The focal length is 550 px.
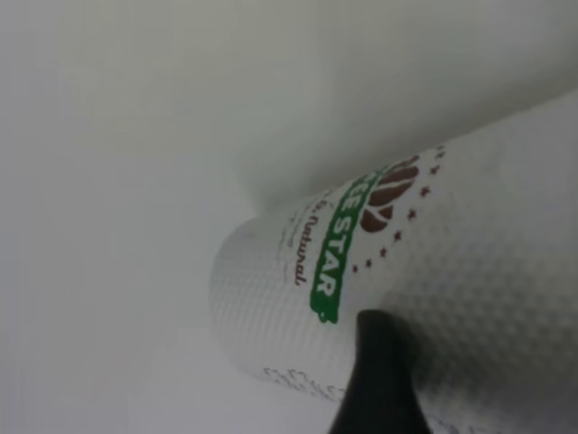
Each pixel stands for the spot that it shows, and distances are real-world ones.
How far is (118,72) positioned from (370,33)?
0.128 m

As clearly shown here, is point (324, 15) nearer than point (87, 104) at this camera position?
Yes

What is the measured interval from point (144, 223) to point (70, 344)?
139 mm

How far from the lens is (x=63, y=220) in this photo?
331mm

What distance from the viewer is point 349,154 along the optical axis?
0.223 m

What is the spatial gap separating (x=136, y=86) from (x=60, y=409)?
0.286 m

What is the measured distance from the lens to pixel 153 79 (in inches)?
10.05

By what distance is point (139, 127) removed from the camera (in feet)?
0.892

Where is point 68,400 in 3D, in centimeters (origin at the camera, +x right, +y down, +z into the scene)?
(-16.9, 13.2, 41.6)

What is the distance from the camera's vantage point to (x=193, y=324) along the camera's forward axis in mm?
312

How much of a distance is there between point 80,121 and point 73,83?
2.0 cm

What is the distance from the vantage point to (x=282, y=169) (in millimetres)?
241

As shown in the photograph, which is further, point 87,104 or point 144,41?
point 87,104

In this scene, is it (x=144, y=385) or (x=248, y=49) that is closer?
(x=248, y=49)

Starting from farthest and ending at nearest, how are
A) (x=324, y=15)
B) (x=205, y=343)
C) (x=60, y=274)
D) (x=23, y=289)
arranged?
(x=23, y=289) → (x=60, y=274) → (x=205, y=343) → (x=324, y=15)

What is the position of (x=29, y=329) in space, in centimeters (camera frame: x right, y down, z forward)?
(-19.1, 7.6, 40.3)

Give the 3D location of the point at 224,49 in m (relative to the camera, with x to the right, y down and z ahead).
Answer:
(-0.029, -0.072, 0.231)

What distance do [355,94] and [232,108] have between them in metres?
0.058

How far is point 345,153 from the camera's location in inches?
8.80

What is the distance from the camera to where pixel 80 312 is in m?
0.362

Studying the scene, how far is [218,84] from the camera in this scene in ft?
0.786

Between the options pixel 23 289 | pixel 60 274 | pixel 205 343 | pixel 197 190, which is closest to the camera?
pixel 197 190

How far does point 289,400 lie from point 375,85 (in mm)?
176
